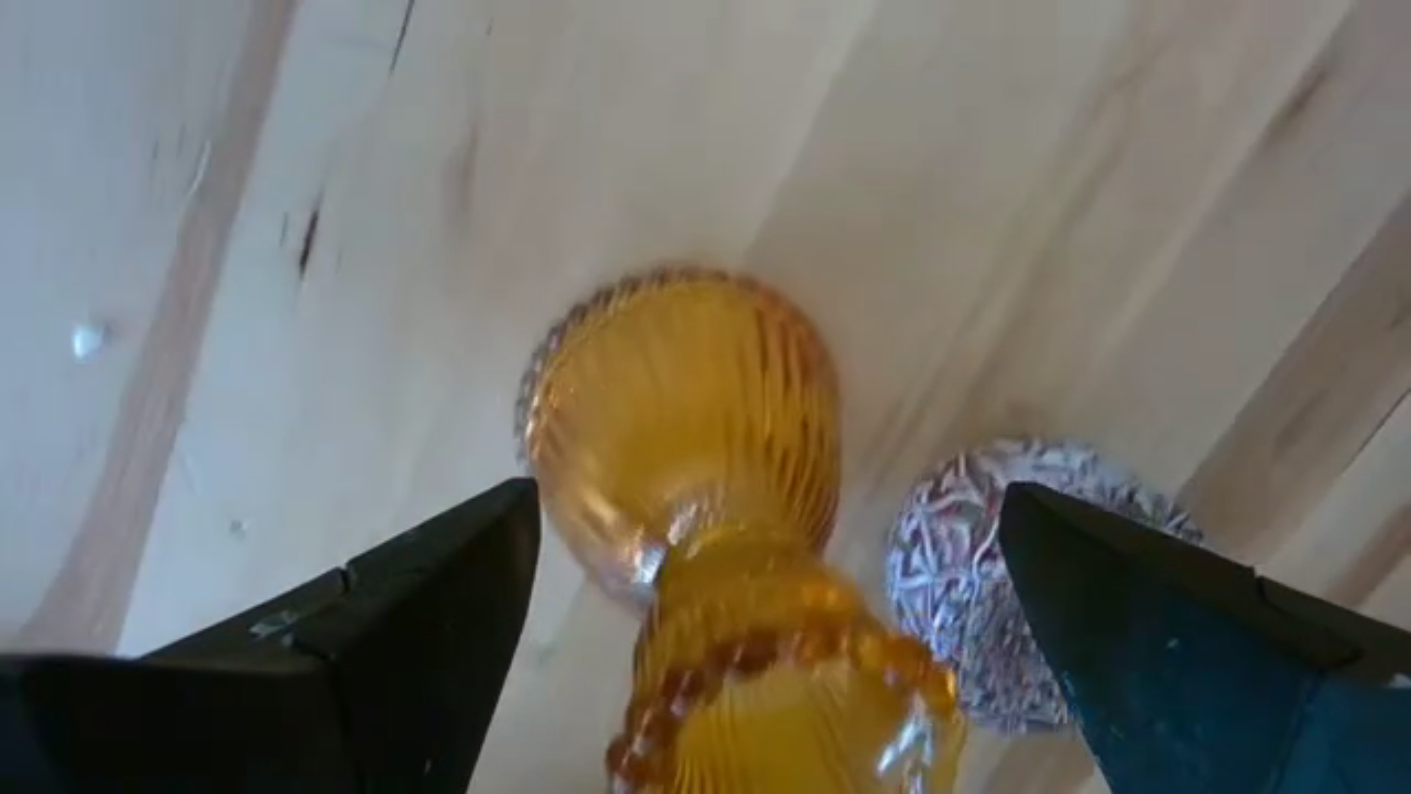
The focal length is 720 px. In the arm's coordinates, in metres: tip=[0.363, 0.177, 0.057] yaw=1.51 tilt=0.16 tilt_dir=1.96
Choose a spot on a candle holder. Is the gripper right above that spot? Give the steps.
Candle holder: at (677, 395)
Going straight down, the gripper lands at: (777, 528)
Gap right in the image ≈ -0.013 m
Gap up in the image ≈ 0.016 m
Image right, in the arm's axes = (cos(yaw), sin(yaw)) = (cos(1.51), sin(1.51)) = (0.061, 0.998)
Image up, in the arm's axes = (-sin(yaw), cos(yaw)) = (-0.998, 0.061)
Move = gap right * image right + gap up * image up = -0.013 * (0.061, 0.998) + 0.016 * (-0.998, 0.061) = (-0.017, -0.012) m
New position = tip + move = (0.363, 0.177) + (-0.017, -0.012) = (0.346, 0.165) m
Distance to move = sqrt((-0.017)^2 + (-0.012)^2) = 0.021 m
Lined up (within 0.02 m)? 0.021 >= 0.02, so no
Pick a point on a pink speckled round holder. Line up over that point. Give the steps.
Pink speckled round holder: at (949, 574)
Going straight down, the gripper lands at: (777, 528)
Gap right in the image ≈ 0.040 m
Gap up in the image ≈ -0.023 m
Image right, in the arm's axes = (cos(yaw), sin(yaw)) = (cos(1.51), sin(1.51)) = (0.061, 0.998)
Image up, in the arm's axes = (-sin(yaw), cos(yaw)) = (-0.998, 0.061)
Move = gap right * image right + gap up * image up = 0.040 * (0.061, 0.998) + (-0.023) * (-0.998, 0.061) = (0.025, 0.039) m
New position = tip + move = (0.363, 0.177) + (0.025, 0.039) = (0.388, 0.216) m
Distance to move = sqrt(0.025^2 + 0.039^2) = 0.046 m
Lined up before moving (within 0.02 m)? 0.046 >= 0.02, so no
